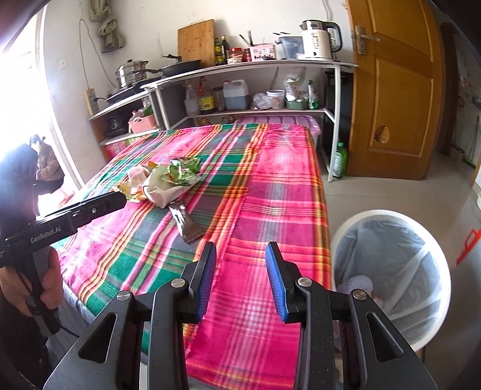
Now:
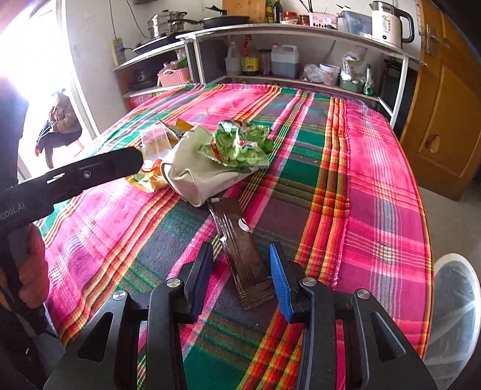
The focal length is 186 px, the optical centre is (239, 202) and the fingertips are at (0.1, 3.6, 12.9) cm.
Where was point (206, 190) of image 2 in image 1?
[167, 196]
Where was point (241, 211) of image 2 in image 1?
[185, 205]
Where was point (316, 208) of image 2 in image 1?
[226, 196]
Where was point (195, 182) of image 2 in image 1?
[160, 192]
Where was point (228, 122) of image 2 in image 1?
[175, 159]
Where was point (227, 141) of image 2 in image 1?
[176, 170]
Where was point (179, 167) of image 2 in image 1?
[152, 187]
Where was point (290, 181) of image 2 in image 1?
[213, 186]
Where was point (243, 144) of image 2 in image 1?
[182, 170]
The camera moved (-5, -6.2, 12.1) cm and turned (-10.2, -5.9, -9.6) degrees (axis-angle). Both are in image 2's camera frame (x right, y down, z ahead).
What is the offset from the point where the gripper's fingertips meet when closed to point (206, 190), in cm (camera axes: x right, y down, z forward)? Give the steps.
Match in image 1: (167, 196)
Lens distortion: small
Without the rotation = (167, 196) rotated by (10.2, 5.9, 9.6) degrees = (191, 153)
Disparity in y = 153 − 190 = -37 px
Pixels from centre = 153 − 202 = -49 px
Depth = (focal length × move down − pixels from centre × move ahead) / disparity = (186 × (-6.2) − (-49) × 12.1) / (-37) = (-1153.2 − (-592.9)) / (-37) = -560.3 / (-37) = 15.1 cm
Right of the camera = (x − centre x) × depth / focal length = (206 − 239) × 15.1 / 186 = -2.7 cm
Down from the camera = (y − centre y) × depth / focal length = (190 − 202) × 15.1 / 186 = -1.0 cm
From the fingertips = (right, down, depth) − fingertips = (-2.7, -1.0, 15.1) − (0.1, 3.6, 12.9) = (-2.8, -4.6, 2.2) cm
Is that point where the fingertips would close? no
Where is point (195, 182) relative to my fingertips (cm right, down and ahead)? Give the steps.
Match in image 1: (160, 192)
Lens distortion: small
Without the rotation = (160, 192) rotated by (10.2, 5.9, 9.6) degrees = (185, 148)
Disparity in y = 148 − 182 = -34 px
Pixels from centre = 148 − 202 = -54 px
Depth = (focal length × move down − pixels from centre × move ahead) / disparity = (186 × (-6.2) − (-54) × 12.1) / (-34) = (-1153.2 − (-653.4)) / (-34) = -499.8 / (-34) = 14.7 cm
Right of the camera = (x − centre x) × depth / focal length = (195 − 239) × 14.7 / 186 = -3.5 cm
Down from the camera = (y − centre y) × depth / focal length = (182 − 202) × 14.7 / 186 = -1.6 cm
From the fingertips = (right, down, depth) − fingertips = (-3.5, -1.6, 14.7) − (0.1, 3.6, 12.9) = (-3.6, -5.2, 1.8) cm
Is that point where the fingertips would close? no
